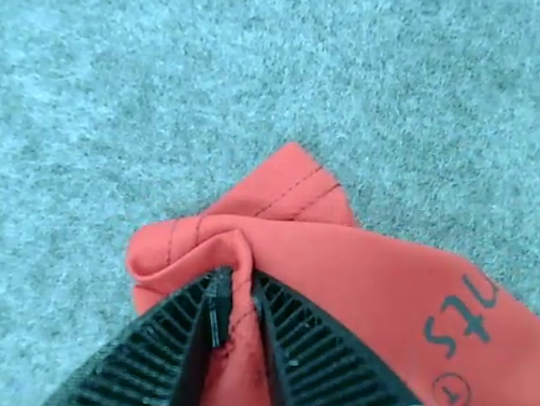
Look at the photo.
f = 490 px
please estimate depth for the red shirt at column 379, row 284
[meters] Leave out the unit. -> 0.134
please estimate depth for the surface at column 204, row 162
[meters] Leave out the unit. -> 0.138
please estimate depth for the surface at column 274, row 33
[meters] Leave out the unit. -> 0.142
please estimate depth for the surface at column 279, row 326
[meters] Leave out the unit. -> 0.104
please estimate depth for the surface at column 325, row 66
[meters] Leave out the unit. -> 0.145
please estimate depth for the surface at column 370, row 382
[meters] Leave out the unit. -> 0.085
